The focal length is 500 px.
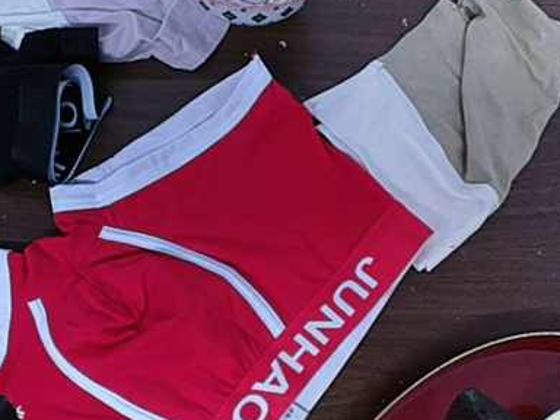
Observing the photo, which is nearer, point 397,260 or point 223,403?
point 223,403

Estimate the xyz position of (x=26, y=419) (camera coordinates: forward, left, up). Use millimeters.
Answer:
(281, 163, -144)

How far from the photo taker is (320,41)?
39.3cm

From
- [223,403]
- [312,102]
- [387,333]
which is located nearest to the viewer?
[223,403]

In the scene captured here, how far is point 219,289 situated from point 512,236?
21.6cm

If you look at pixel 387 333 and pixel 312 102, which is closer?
pixel 387 333

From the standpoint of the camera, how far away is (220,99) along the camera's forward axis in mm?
360

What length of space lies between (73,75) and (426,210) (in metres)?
0.269

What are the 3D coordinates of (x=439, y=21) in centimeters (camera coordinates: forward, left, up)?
(39.5, -14.2, 16.0)

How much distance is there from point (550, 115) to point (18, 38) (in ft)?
1.553

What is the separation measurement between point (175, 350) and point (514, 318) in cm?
23.2

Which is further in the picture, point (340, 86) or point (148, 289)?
point (340, 86)

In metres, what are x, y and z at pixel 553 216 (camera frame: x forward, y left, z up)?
(0.351, -0.216, -0.009)

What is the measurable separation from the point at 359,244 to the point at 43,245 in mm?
213

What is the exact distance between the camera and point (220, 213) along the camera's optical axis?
33.5cm

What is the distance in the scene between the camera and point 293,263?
325 mm

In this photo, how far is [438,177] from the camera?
13.70 inches

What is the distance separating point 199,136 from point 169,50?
0.253ft

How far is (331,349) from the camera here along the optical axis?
31.0 cm

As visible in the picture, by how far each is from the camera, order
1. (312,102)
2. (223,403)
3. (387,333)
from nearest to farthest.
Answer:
1. (223,403)
2. (387,333)
3. (312,102)

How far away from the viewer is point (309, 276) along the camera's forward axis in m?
0.323

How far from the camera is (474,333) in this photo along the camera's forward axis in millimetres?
320

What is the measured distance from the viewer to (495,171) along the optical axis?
0.348 metres
